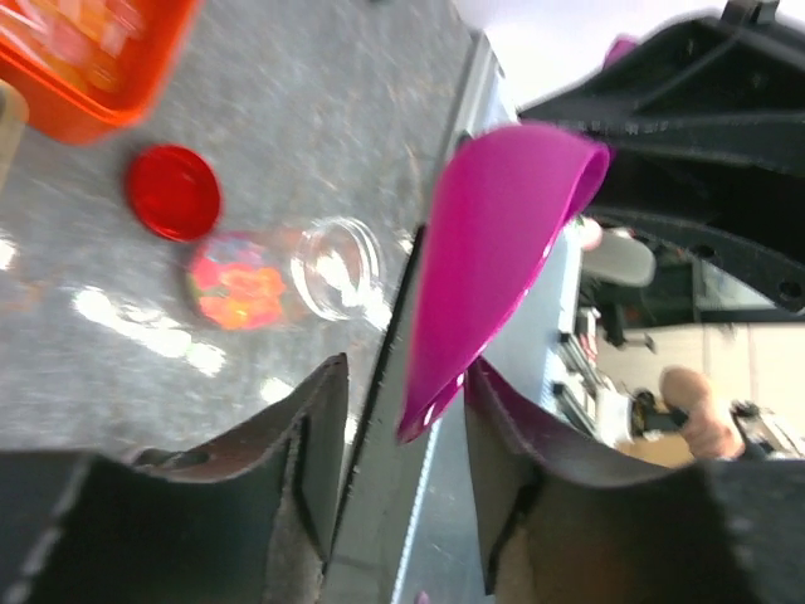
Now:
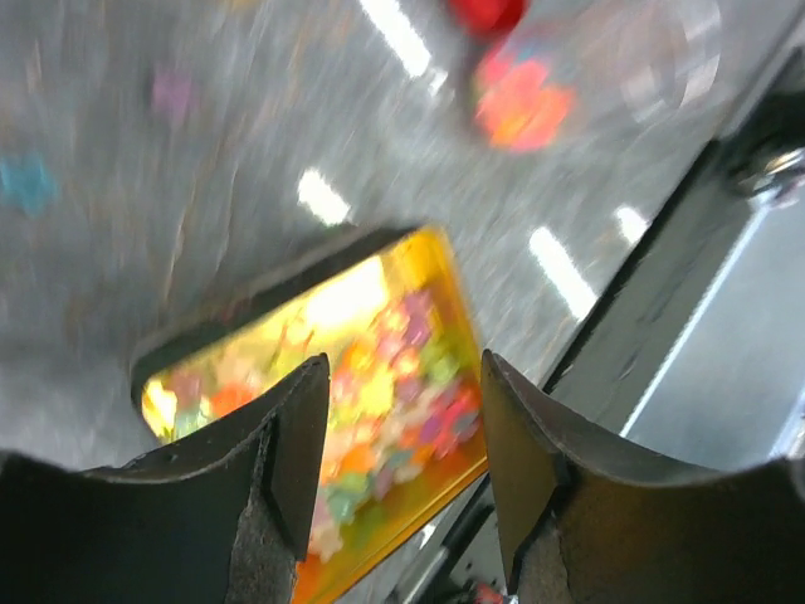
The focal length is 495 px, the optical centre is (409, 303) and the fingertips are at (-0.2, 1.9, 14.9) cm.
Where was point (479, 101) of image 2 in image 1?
[200, 297]
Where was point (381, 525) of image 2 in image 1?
out of view
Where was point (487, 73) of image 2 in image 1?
[200, 273]
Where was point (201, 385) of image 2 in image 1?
out of view
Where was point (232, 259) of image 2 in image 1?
out of view
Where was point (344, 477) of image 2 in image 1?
out of view
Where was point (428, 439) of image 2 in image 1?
out of view
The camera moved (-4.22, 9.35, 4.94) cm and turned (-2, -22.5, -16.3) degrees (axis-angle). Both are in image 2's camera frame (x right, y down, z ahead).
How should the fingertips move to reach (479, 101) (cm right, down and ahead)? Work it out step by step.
In image 1: (200, 297)
Lens distortion: small
With the camera's turn undone = (200, 297) rotated by (2, 22.5, 16.3) degrees = (414, 253)
Parallax in y = 253 - 101 = 152 px
Pixels from centre = 253 - 303 = -50 px
Depth = (focal length · move down - pixels from centre · move ahead) / parallax = (495 · 9.35 - (-50) · 4.94) / 152 = (4628.25 - (-247)) / 152 = 4875.25 / 152 = 32.1 cm
Right of the camera = (x - centre x) · depth / focal length = (479 - 409) · 32.1 / 495 = 4.5 cm
Down from the camera = (y - centre y) · depth / focal length = (101 - 303) · 32.1 / 495 = -13.1 cm
From the fingertips = (right, down, depth) - fingertips = (4.5, -13.1, 32.1) - (-0.2, 1.9, 14.9) = (4.7, -15.0, 17.2) cm
Would closing now pinch that exact spot? no
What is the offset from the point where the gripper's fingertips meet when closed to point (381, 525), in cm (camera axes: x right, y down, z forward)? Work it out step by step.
In image 1: out of view, so can't triangulate
Depth ≈ 31.2 cm
Right of the camera = (x - centre x) · depth / focal length = (381 - 409) · 31.2 / 495 = -1.8 cm
Down from the camera = (y - centre y) · depth / focal length = (525 - 303) · 31.2 / 495 = 14.0 cm
From the fingertips = (right, down, depth) - fingertips = (-1.8, 14.0, 31.2) - (-0.2, 1.9, 14.9) = (-1.6, 12.1, 16.3) cm
Would closing now pinch that exact spot? no
